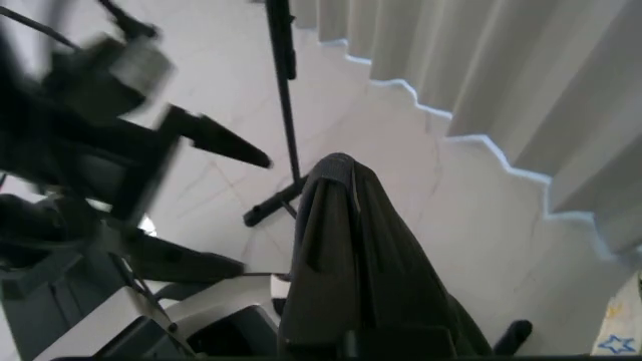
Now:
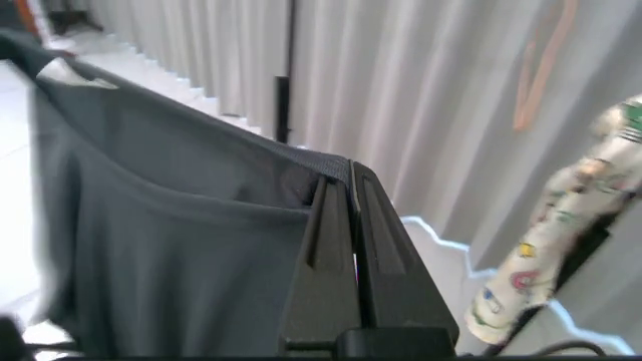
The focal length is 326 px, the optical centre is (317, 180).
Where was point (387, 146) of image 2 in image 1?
[453, 37]
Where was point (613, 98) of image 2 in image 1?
out of view
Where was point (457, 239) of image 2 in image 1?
[537, 169]
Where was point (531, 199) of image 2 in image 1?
out of view
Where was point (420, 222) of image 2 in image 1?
[488, 143]
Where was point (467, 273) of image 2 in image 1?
[543, 212]
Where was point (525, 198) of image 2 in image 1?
out of view
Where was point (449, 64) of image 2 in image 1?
out of view
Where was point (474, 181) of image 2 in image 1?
[581, 89]
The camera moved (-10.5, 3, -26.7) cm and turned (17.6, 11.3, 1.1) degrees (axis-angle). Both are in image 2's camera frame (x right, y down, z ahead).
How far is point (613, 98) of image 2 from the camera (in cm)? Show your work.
Same point in image 1: out of view, so can't triangulate
Depth ≈ 84.2 cm
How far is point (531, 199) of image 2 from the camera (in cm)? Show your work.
Same point in image 1: out of view, so can't triangulate
Depth ≈ 106.8 cm
